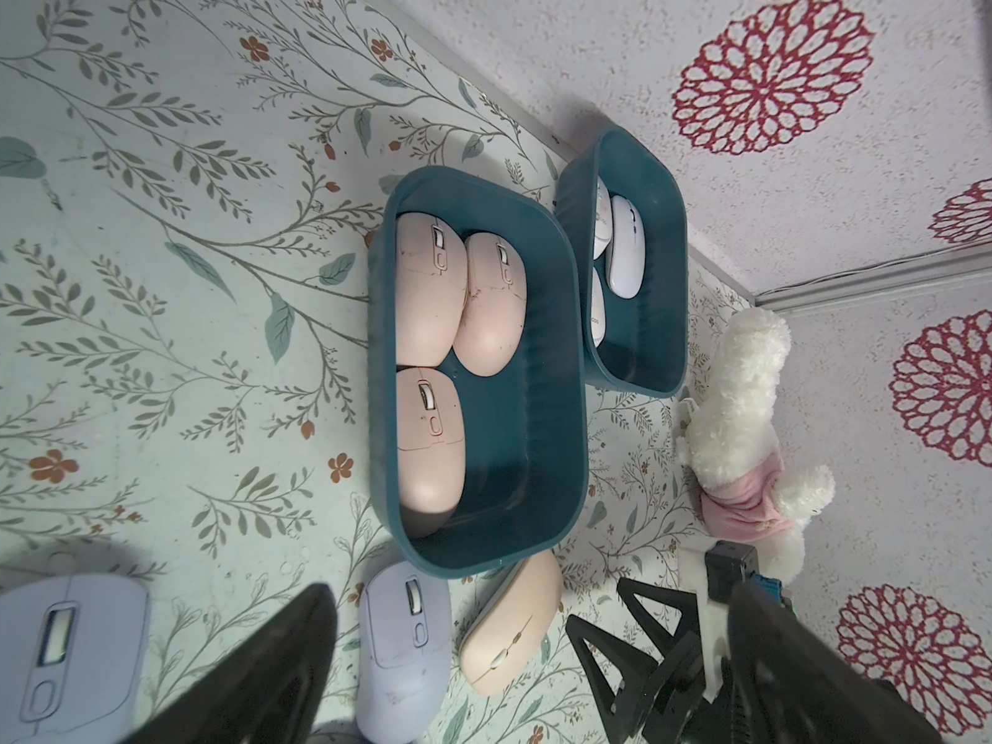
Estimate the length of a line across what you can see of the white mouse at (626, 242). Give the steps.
Actual size ≈ 10.7 cm
Edge pixels: (622, 297), (630, 203)
Size in pixels = sqrt((630 - 622)^2 + (297 - 203)^2) = 94 px
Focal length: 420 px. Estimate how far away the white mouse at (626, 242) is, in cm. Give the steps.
Depth = focal length * actual size / size in pixels = 420 * 10.7 / 94 = 47.8 cm
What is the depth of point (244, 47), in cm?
26.3
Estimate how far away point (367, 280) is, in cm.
29.6
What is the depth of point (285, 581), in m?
0.244
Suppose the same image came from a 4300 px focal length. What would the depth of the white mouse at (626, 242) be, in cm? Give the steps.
Depth = focal length * actual size / size in pixels = 4300 * 10.7 / 94 = 489.5 cm
